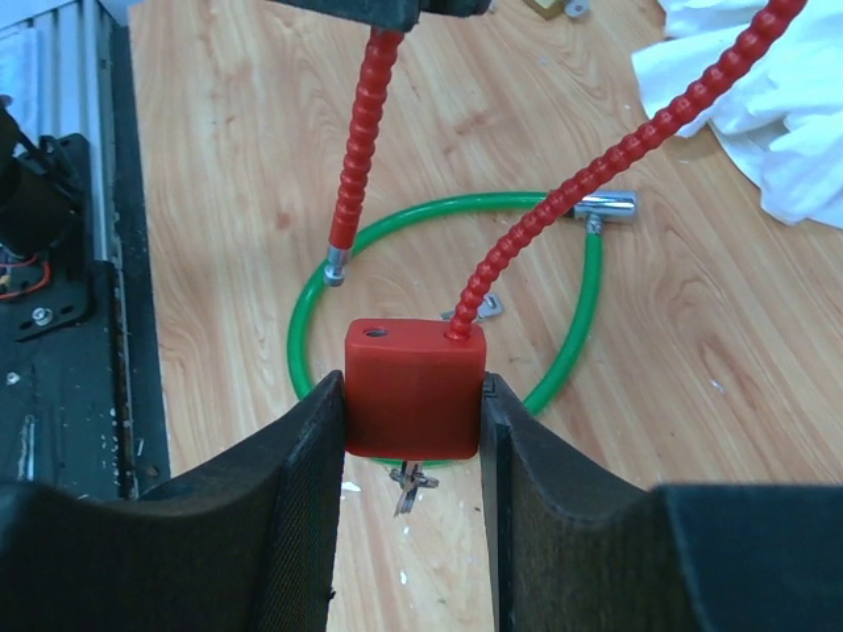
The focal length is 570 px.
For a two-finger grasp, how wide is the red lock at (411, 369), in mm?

32 mm.

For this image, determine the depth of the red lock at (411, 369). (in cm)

13.0 cm.

